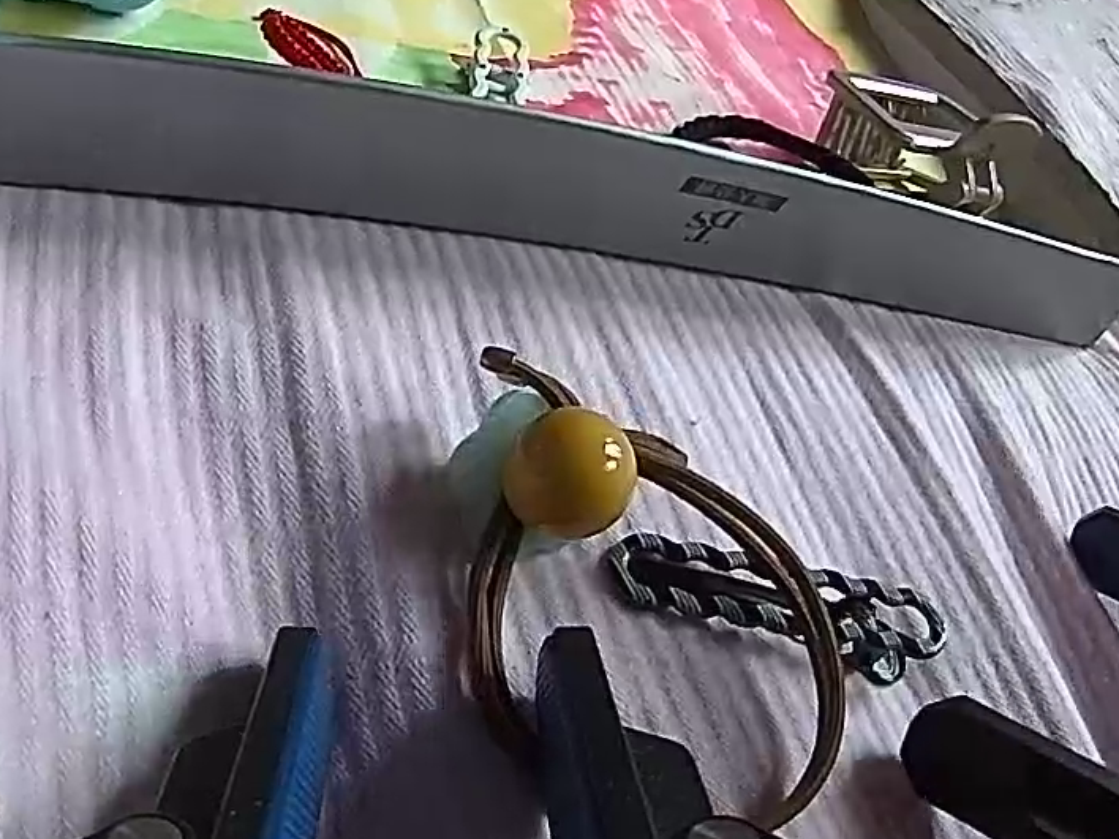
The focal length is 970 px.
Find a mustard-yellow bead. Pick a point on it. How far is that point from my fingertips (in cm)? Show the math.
Where the fingertips would meet: at (423, 662), depth ≈ 13.1 cm
Mustard-yellow bead: at (568, 468), depth ≈ 12.5 cm
Forward = object depth - fingertip depth = 12.5 - 13.1 = -0.6 cm
Right of the fingertips ≈ 1.9 cm
Down from the fingertips ≈ -2.7 cm
Total distance = √(forward² + right² + down²) = √((-0.6)² + 1.9² + (-2.7)²) = 3.4 cm
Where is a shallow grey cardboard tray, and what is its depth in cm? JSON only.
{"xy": [421, 166], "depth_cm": 16.4}
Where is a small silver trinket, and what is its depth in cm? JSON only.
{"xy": [497, 63], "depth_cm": 22.7}
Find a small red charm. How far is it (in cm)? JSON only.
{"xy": [310, 41], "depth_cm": 19.7}
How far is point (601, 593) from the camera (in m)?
0.135
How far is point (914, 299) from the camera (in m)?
0.210
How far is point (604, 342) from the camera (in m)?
0.172
